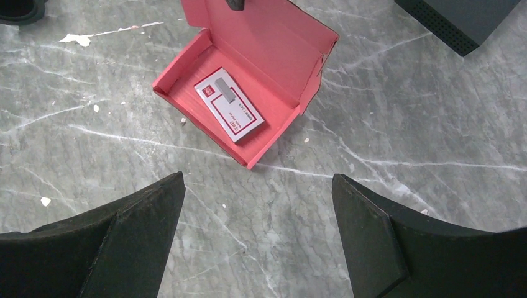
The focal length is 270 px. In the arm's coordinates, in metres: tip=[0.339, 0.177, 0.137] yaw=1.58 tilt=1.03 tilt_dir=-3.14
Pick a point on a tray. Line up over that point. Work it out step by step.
Tray: pixel (187, 93)
Going straight down, the gripper lands at: (261, 185)
Offset right in the image ~ -0.079 m
Offset up in the image ~ 0.097 m
Image right, in the arm's axes = (cos(yaw), sin(yaw)) = (cos(1.58), sin(1.58)) = (-0.009, 1.000)
Image up, in the arm's axes = (-sin(yaw), cos(yaw)) = (-1.000, -0.009)
Move = offset right * image right + offset up * image up = -0.079 * (-0.009, 1.000) + 0.097 * (-1.000, -0.009) = (-0.096, -0.080) m
New position = tip + move = (0.339, 0.177) + (-0.096, -0.080) = (0.243, 0.097) m
Distance to move = sqrt((-0.096)**2 + (-0.080)**2) = 0.125 m
Lined up already (within 0.02 m)? 0.125 >= 0.02, so no
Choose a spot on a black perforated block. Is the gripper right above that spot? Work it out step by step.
Black perforated block: pixel (460, 18)
Going straight down, the gripper lands at: (261, 185)
Offset right in the image ~ 0.206 m
Offset up in the image ~ 0.170 m
Image right, in the arm's axes = (cos(yaw), sin(yaw)) = (cos(1.58), sin(1.58)) = (-0.009, 1.000)
Image up, in the arm's axes = (-sin(yaw), cos(yaw)) = (-1.000, -0.009)
Move = offset right * image right + offset up * image up = 0.206 * (-0.009, 1.000) + 0.170 * (-1.000, -0.009) = (-0.172, 0.204) m
New position = tip + move = (0.339, 0.177) + (-0.172, 0.204) = (0.167, 0.381) m
Distance to move = sqrt((-0.172)**2 + 0.204**2) = 0.267 m
Lined up (within 0.02 m)? 0.267 >= 0.02, so no
